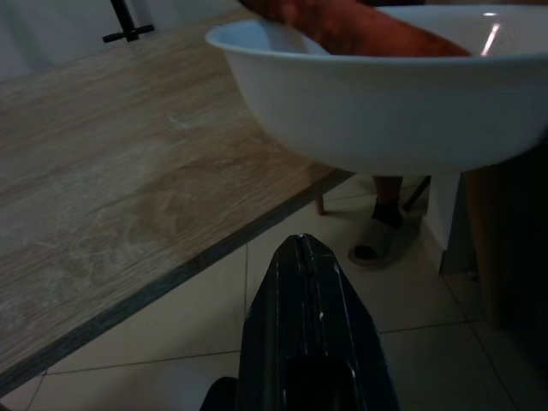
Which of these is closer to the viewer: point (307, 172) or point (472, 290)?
point (307, 172)

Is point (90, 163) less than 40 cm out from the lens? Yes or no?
yes

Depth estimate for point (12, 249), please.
18.6 cm

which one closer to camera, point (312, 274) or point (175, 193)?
point (312, 274)

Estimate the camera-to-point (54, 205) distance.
21.5 cm

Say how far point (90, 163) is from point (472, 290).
96.9 cm

